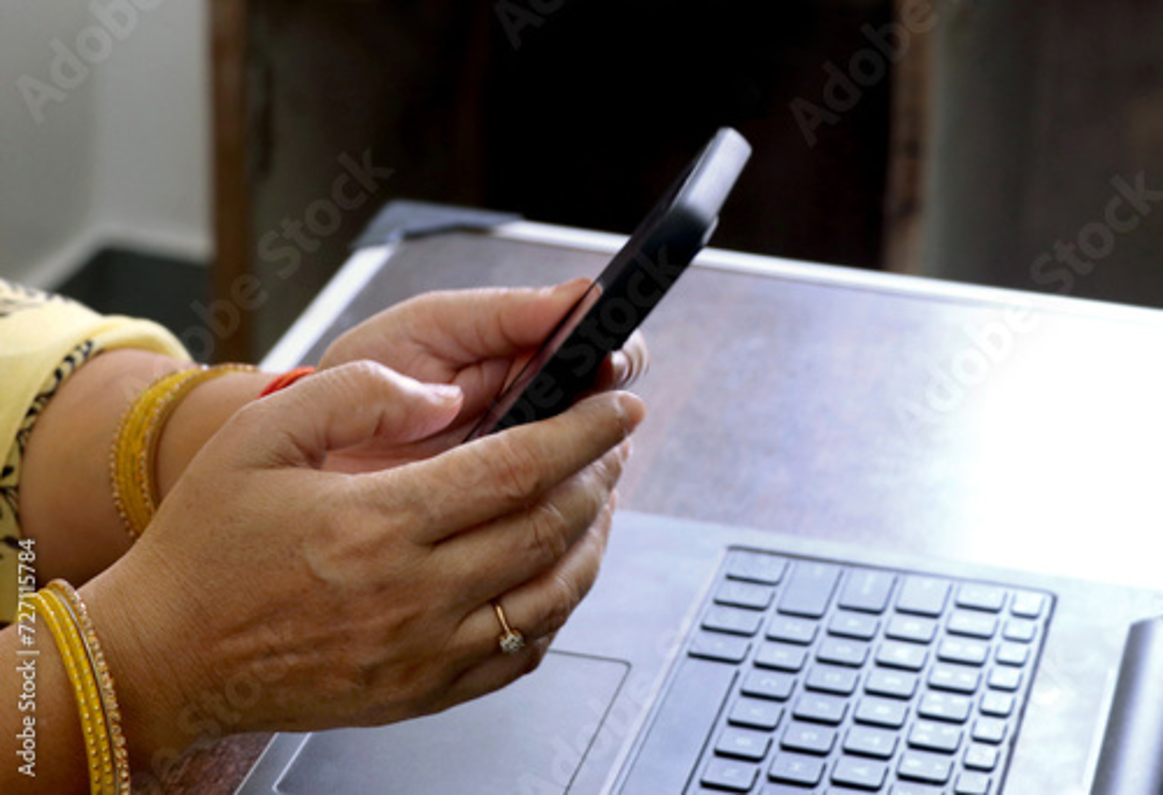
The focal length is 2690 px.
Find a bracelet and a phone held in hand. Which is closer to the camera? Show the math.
Bracelet: pixel (147, 440), depth ~ 91.6 cm
Phone held in hand: pixel (624, 289), depth ~ 74.1 cm
Compare the depths: 74.1 < 91.6
Answer: phone held in hand
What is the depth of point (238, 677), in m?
0.76
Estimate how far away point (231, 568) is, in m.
0.75
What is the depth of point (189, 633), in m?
0.76
